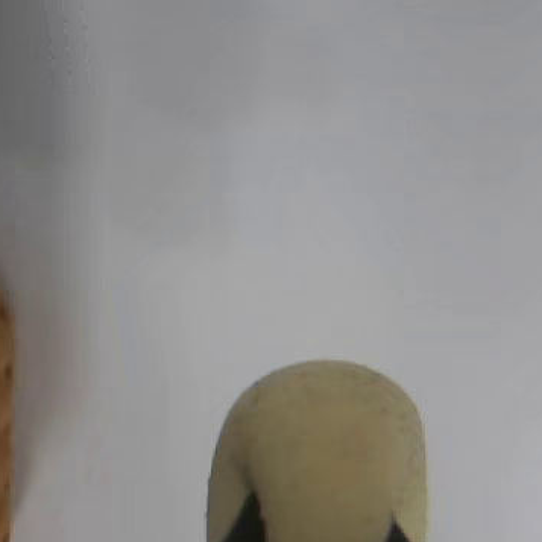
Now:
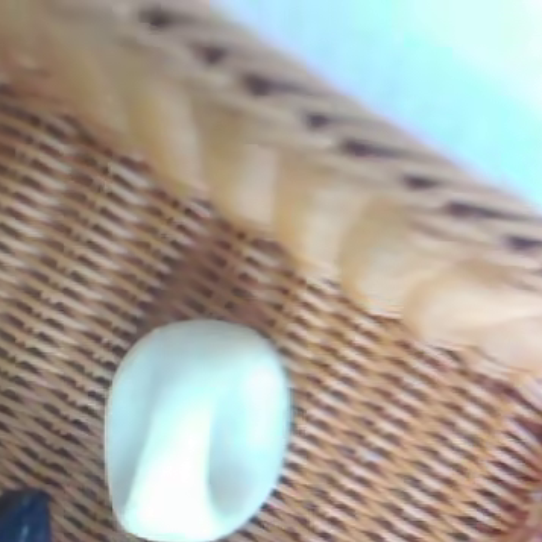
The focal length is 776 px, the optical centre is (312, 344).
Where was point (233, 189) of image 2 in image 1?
out of view
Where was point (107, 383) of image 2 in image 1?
out of view
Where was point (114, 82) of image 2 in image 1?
out of view
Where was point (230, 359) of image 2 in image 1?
out of view
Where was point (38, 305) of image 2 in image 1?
out of view
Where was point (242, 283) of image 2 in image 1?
out of view
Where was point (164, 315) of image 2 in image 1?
out of view
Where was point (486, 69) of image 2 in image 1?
out of view
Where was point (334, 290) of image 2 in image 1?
out of view
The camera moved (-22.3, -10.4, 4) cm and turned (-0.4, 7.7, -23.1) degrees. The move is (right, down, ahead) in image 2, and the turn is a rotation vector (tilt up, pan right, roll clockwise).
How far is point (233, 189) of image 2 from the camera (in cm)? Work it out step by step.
In image 1: out of view, so can't triangulate
Estimated depth ≈ 20.1 cm
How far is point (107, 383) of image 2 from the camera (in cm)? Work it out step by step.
In image 1: out of view, so can't triangulate
Estimated depth ≈ 23.7 cm
